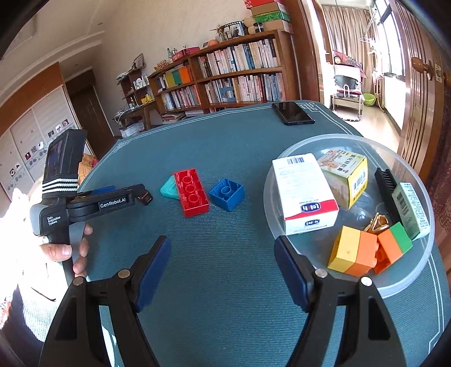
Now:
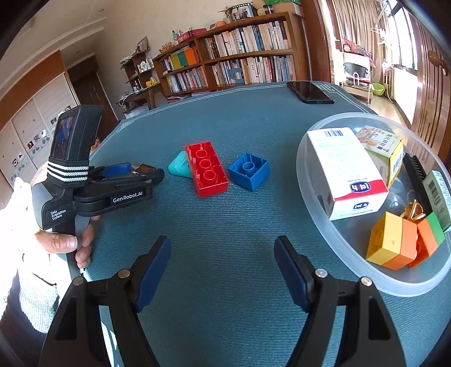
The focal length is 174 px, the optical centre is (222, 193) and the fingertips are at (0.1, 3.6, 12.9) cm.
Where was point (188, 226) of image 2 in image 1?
[176, 240]
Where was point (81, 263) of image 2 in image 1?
[78, 274]
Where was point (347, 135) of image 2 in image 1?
[307, 162]
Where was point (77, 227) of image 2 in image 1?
[71, 236]
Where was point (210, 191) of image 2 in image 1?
[194, 211]
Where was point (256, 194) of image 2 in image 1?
[233, 213]
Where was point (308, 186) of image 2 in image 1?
[272, 207]
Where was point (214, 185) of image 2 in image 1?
[197, 206]
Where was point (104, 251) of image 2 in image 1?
[99, 264]
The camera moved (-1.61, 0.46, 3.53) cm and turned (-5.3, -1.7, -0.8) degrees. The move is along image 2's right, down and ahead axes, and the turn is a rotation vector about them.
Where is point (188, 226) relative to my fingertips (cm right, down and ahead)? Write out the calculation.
Match in image 1: (176, 240)
Lens distortion: small
Corrected for the turn = (176, 240) rotated by (5.3, 1.7, 0.8) degrees = (182, 222)
Disparity in x = 182 − 188 = -6 px, too small to triangulate
Depth by eye ≈ 16.9 cm
Right of the camera = (x − centre x) × depth / focal length = (188 − 222) × 16.9 / 174 = -3.3 cm
Down from the camera = (y − centre y) × depth / focal length = (226 − 193) × 16.9 / 174 = 3.2 cm
From the fingertips = (right, down, depth) − fingertips = (-3.3, 3.2, 16.9) − (0.1, 3.6, 12.9) = (-3.4, -0.4, 4.0) cm
Between the fingers? no
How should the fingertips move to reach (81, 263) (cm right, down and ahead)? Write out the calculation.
Match in image 1: (78, 274)
Lens distortion: too large to triangulate
Depth by eye ≈ 14.3 cm
Right of the camera ≈ -16.9 cm
Down from the camera ≈ 8.4 cm
From the fingertips = (right, down, depth) − fingertips = (-16.9, 8.4, 14.3) − (0.1, 3.6, 12.9) = (-17.0, 4.8, 1.4) cm
Between the fingers? no
